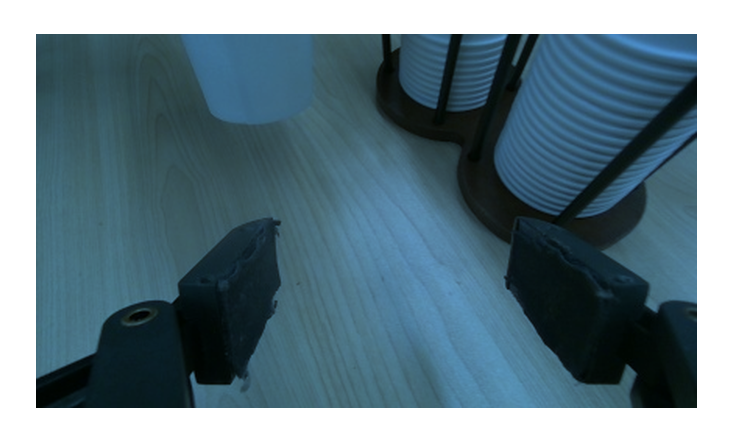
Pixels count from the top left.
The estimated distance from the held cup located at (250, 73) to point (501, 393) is 0.185 meters.
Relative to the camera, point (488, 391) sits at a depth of 0.157 meters.
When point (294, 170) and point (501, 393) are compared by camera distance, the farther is point (294, 170).
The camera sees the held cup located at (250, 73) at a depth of 0.149 meters.
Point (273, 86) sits 0.156 meters from the camera.
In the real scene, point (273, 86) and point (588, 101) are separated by 0.134 meters, point to point.
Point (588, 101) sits 0.134 meters from the camera.
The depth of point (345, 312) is 0.179 meters.
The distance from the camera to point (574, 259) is 0.074 meters.
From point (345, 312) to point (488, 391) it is 0.078 meters.
